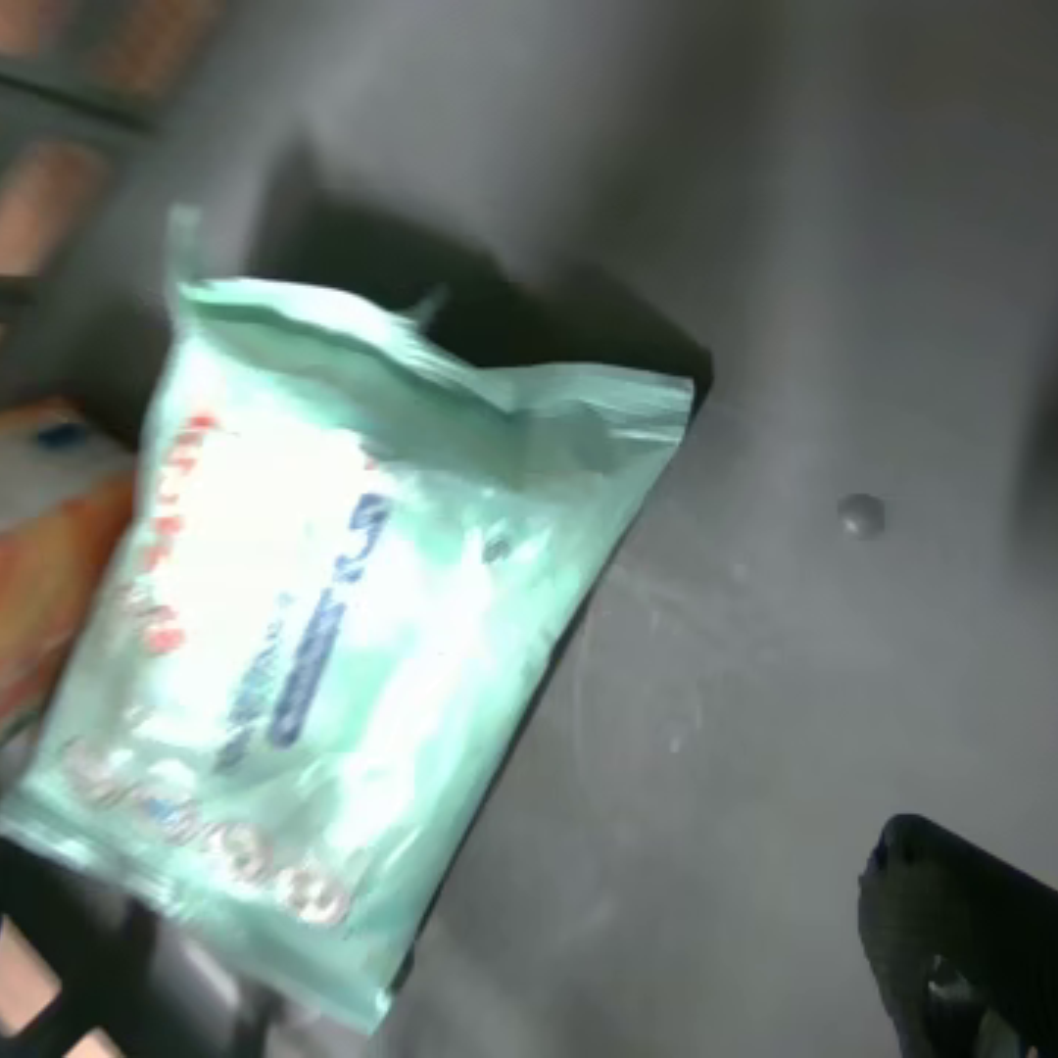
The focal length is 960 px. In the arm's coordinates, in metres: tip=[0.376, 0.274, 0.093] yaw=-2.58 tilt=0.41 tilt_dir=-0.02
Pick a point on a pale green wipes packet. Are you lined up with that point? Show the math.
Pale green wipes packet: at (392, 495)
Going straight down, the gripper lands at: (540, 670)
Gap right in the picture ≈ -0.021 m
Gap up in the picture ≈ 0.027 m
Picture right, in the arm's axes = (cos(yaw), sin(yaw)) = (cos(-2.58), sin(-2.58)) = (-0.846, -0.533)
Picture up, in the arm's axes = (-sin(yaw), cos(yaw)) = (0.533, -0.846)
Move = gap right × picture right + gap up × picture up = -0.021 × (-0.846, -0.533) + 0.027 × (0.533, -0.846) = (0.032, -0.012) m
Target = tip + move = (0.376, 0.274) + (0.032, -0.012) = (0.408, 0.262) m
Distance to move = √(0.032² + (-0.012)²) = 0.034 m
Lined up (within 0.02 m)? 0.034 ≥ 0.02, so no
